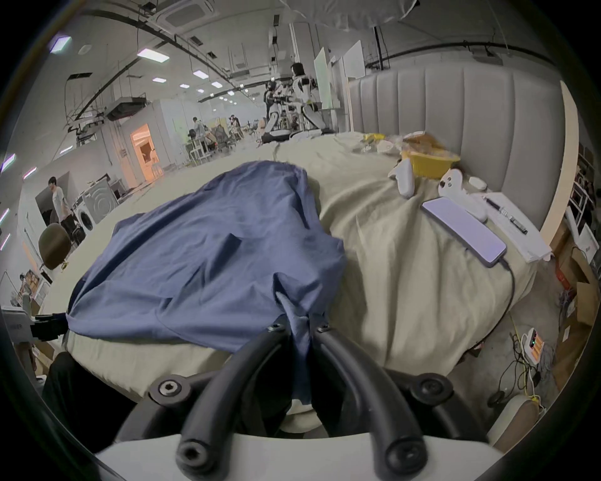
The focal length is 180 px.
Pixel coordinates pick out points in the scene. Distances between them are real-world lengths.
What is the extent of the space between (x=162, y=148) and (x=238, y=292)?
786.0 cm

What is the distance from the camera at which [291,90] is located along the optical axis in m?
2.13

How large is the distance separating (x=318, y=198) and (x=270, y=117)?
404.2cm

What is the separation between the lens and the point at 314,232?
208 mm

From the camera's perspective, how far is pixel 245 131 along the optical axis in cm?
548.6

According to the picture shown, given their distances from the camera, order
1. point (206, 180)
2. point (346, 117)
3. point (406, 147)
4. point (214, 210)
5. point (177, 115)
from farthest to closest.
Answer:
point (177, 115), point (346, 117), point (206, 180), point (406, 147), point (214, 210)

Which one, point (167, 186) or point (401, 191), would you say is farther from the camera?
point (167, 186)

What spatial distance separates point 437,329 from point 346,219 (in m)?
0.19

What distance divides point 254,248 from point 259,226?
0.06 metres

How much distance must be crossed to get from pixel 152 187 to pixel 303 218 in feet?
3.83

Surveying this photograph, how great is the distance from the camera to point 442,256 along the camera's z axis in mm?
175

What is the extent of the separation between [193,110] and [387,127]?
24.314 feet

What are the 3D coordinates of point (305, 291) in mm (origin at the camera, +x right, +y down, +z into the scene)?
(3, 40, 138)

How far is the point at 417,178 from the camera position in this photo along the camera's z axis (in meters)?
0.35

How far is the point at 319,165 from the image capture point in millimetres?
475

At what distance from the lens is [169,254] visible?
0.829 ft

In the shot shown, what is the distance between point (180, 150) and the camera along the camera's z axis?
17.096 feet

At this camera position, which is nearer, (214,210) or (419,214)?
(419,214)

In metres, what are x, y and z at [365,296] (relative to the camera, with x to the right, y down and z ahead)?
(0.062, 0.053, 0.159)

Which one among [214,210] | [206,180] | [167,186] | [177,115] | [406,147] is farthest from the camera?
[177,115]

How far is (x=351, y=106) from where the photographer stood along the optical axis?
868 millimetres

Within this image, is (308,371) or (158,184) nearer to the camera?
(308,371)

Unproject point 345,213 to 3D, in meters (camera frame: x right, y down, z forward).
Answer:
(0.070, -0.043, 0.270)
